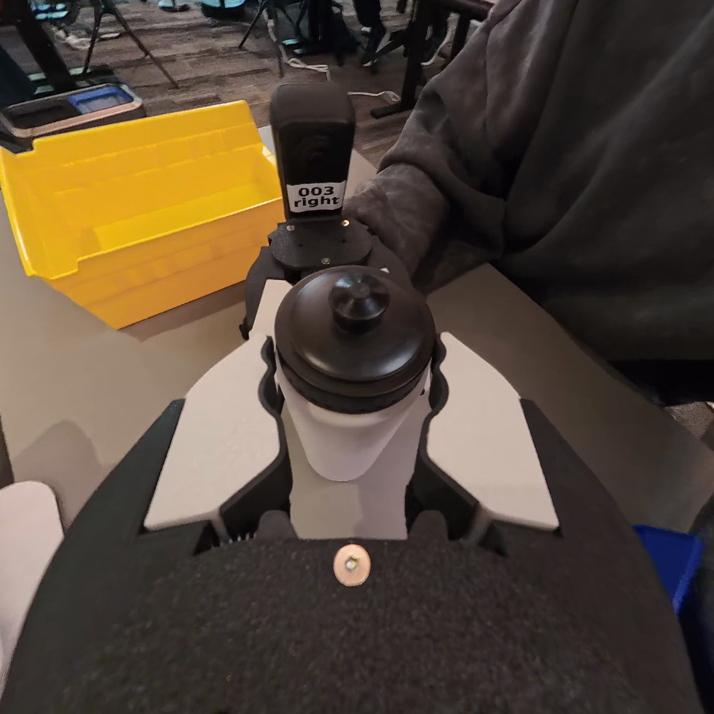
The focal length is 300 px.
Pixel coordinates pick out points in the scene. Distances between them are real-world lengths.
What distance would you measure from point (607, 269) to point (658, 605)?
372 millimetres

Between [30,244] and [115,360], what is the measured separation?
0.121 meters

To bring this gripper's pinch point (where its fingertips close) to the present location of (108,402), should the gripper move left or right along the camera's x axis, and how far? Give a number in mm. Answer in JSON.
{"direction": "left", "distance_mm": 247}

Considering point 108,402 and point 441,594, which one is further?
point 108,402

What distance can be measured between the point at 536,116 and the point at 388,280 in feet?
1.123

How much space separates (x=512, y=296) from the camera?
0.411 m

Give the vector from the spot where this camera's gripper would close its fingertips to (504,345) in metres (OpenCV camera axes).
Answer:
(0.183, -0.004, 0.226)

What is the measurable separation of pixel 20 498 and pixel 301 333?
322 millimetres

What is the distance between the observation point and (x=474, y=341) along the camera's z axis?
369mm

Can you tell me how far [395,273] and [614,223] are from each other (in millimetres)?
254

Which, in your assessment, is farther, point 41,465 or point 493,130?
point 493,130

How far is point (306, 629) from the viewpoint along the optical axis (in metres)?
0.042

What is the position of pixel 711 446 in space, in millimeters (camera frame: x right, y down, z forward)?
(1179, 299, 996)

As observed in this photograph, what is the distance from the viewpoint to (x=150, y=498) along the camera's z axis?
62 mm

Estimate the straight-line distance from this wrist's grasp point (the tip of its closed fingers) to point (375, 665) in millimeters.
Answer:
115

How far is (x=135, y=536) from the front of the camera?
0.056 metres

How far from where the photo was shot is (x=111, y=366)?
31.8 cm

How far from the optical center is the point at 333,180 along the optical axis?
0.193 m

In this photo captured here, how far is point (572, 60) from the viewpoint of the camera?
274 mm

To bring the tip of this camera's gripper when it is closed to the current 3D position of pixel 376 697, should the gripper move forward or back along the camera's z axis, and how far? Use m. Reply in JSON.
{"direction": "back", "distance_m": 0.106}

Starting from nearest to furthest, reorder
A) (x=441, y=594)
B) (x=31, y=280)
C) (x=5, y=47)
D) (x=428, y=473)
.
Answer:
(x=441, y=594), (x=428, y=473), (x=31, y=280), (x=5, y=47)

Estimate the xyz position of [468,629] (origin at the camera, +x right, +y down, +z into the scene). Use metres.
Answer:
(0.016, 0.039, 0.042)

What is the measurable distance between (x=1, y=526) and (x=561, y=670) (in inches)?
15.11

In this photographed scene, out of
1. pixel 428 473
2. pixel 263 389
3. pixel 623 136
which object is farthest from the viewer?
pixel 623 136

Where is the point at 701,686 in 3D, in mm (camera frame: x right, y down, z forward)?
(227, 217, 198)

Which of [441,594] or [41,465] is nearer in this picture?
[441,594]

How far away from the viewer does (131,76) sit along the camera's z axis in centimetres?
199.6
